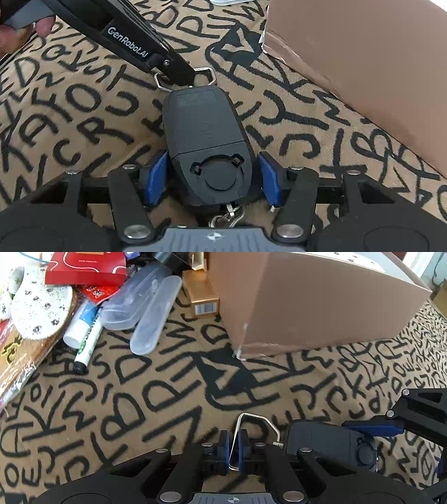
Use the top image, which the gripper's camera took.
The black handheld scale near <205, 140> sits 5 inches from the camera.
